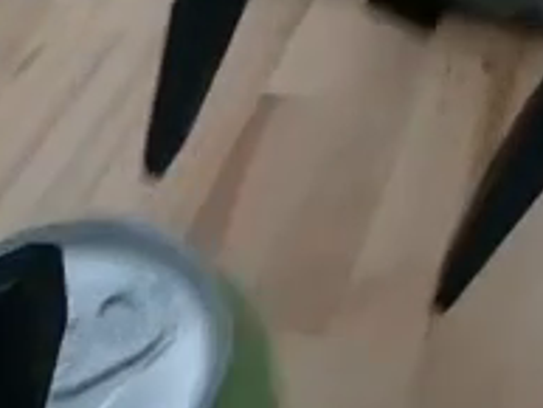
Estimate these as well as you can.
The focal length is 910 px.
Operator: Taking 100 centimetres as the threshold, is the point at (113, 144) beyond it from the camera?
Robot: no
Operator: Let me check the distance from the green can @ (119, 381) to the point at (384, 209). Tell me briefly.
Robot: Around 35.5 centimetres.
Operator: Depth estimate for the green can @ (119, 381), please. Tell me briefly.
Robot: Around 14.2 centimetres.
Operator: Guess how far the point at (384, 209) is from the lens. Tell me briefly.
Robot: About 48.7 centimetres.
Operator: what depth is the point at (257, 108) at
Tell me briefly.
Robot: Looks like 54.2 centimetres.
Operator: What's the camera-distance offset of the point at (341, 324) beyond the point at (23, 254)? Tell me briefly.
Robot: 34.3 centimetres, approximately.
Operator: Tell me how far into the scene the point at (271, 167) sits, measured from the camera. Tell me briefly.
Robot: Roughly 51.2 centimetres from the viewpoint.
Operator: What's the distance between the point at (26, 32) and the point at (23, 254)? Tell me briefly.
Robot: ~54.0 centimetres
